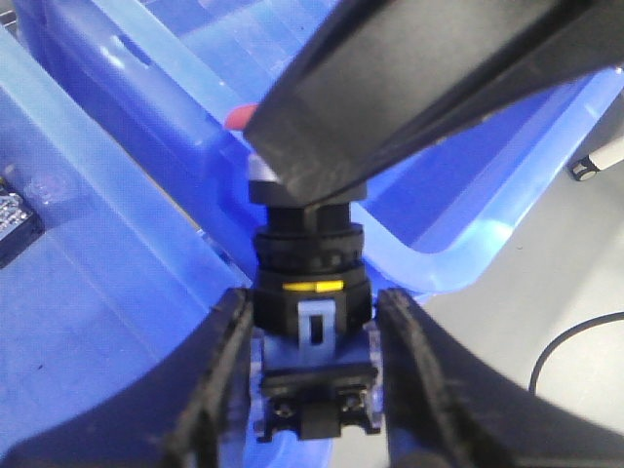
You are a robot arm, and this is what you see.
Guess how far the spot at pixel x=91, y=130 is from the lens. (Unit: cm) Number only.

18.8

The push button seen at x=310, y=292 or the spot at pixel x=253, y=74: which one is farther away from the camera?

spot at pixel x=253, y=74

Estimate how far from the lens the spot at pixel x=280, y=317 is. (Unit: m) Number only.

0.112

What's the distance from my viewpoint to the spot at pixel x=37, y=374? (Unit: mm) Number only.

285

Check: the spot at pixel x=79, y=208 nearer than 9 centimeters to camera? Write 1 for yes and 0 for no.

0

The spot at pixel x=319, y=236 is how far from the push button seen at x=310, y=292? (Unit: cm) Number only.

1.3

